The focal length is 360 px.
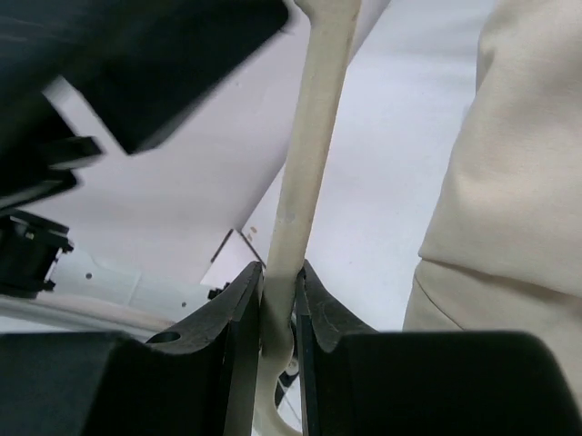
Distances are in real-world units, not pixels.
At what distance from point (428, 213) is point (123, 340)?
0.48 metres

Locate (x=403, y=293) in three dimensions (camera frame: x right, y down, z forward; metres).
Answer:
(0.138, 0.092, 0.449)

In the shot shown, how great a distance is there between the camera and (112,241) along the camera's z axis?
73.0 centimetres

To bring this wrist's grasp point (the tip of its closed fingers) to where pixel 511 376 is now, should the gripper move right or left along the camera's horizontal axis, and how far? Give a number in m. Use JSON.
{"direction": "right", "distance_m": 0.024}

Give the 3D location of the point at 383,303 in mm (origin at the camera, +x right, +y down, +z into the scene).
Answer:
(117, 108, 466)

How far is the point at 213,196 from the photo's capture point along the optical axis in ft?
2.57

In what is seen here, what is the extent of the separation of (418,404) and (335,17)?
97 mm

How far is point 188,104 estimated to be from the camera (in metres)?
0.12

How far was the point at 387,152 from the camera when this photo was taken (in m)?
0.57

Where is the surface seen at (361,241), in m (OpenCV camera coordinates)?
(0.102, 0.031, 0.537)

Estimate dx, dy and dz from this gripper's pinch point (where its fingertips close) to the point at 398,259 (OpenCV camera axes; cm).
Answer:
(14.5, 3.2, 32.6)

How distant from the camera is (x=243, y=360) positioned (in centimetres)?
8.2

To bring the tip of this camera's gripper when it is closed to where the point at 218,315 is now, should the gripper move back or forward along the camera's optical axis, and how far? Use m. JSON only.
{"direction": "back", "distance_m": 0.062}

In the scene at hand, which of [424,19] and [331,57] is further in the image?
[424,19]

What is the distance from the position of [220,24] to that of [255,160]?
2.252 feet

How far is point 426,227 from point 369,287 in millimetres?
110

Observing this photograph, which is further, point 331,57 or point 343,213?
point 343,213

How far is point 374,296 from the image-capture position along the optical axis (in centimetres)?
48.0

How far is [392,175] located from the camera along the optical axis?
0.54m

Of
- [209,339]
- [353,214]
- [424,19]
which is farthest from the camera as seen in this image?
[424,19]

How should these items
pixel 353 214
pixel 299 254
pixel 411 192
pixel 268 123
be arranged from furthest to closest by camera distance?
1. pixel 268 123
2. pixel 353 214
3. pixel 411 192
4. pixel 299 254

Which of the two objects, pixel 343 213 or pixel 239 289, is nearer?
pixel 239 289

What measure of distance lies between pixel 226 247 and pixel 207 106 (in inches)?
12.30

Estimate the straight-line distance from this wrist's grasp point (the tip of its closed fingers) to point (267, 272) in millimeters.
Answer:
26

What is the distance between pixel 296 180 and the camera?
0.11m

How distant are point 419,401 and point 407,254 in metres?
0.46

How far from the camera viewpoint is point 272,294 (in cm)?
12.3
